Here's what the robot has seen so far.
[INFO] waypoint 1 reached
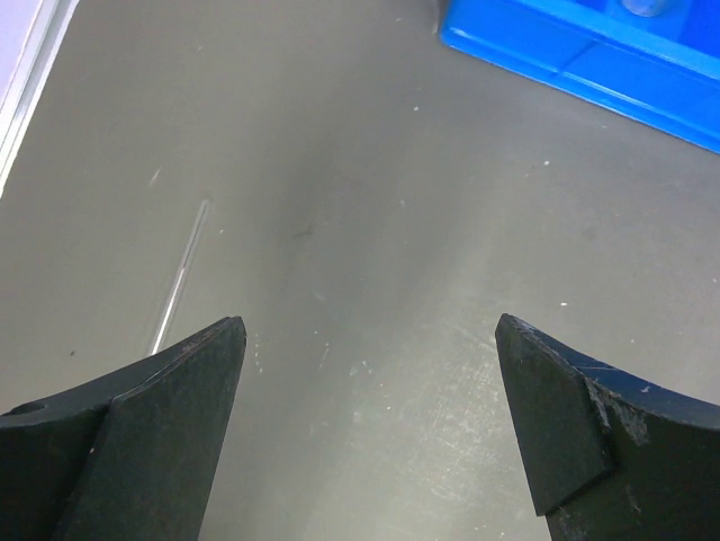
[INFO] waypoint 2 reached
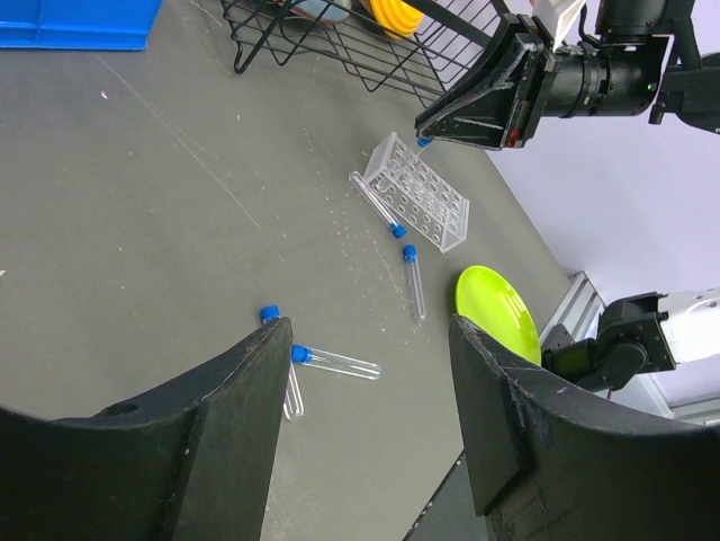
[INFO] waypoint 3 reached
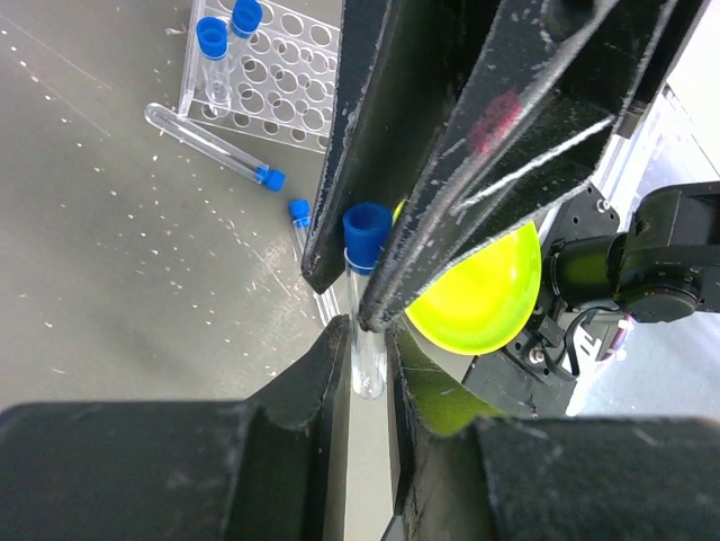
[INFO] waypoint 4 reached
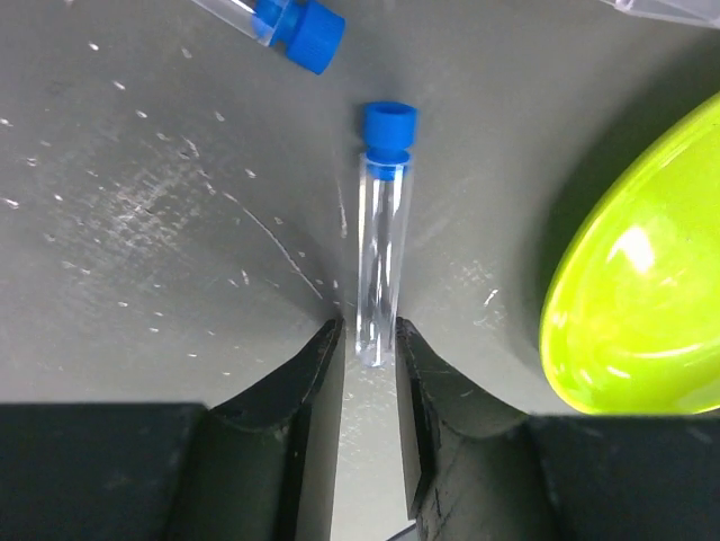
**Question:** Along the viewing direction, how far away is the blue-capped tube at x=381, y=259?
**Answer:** Around 134 millimeters

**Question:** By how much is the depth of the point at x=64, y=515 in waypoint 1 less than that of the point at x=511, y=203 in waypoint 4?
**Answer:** 66 millimeters

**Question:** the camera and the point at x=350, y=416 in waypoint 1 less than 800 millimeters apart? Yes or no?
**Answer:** Yes

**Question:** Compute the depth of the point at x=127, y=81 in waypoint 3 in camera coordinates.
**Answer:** Around 253 millimeters

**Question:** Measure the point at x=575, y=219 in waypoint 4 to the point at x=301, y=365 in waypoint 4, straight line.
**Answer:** Around 99 millimeters

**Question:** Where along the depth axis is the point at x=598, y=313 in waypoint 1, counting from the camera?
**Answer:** Around 333 millimeters

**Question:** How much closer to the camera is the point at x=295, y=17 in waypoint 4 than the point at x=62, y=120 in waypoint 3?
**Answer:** 148 millimeters

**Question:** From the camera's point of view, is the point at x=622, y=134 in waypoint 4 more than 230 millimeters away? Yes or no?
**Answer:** No

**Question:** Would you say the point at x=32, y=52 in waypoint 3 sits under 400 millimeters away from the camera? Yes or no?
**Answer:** Yes

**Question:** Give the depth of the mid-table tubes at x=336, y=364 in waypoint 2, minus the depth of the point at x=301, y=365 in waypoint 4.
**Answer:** 259 millimeters

